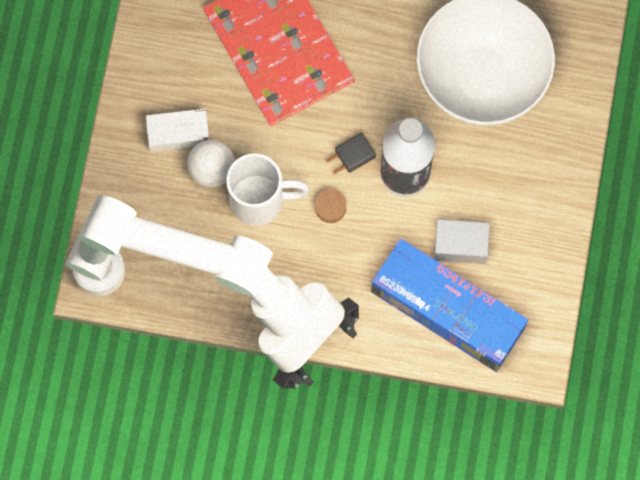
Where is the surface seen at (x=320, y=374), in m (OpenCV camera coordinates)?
(0.001, 0.223, 3.988)

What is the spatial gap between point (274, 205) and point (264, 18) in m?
0.290

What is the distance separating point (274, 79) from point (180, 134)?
0.155 metres

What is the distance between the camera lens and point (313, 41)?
333.2 centimetres

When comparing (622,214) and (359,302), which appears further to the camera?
(622,214)

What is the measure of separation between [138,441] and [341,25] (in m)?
0.939

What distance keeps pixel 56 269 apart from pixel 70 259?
901 mm

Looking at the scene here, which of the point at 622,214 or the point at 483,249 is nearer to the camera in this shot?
the point at 483,249

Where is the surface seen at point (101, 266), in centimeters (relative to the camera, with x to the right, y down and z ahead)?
(-28.6, 3.5, 313.8)

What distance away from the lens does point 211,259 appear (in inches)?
115.96

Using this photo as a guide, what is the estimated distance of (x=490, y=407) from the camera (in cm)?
397.4

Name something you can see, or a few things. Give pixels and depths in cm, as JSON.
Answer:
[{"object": "ball", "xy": [210, 163], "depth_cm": 323.6}, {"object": "block", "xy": [461, 241], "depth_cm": 322.7}]

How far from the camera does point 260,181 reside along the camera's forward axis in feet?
10.799

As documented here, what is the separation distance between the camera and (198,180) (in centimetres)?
325.4

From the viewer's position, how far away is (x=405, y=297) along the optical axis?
3.187 meters

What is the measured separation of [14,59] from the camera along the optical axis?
4.119m

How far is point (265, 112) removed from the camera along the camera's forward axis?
330.8cm
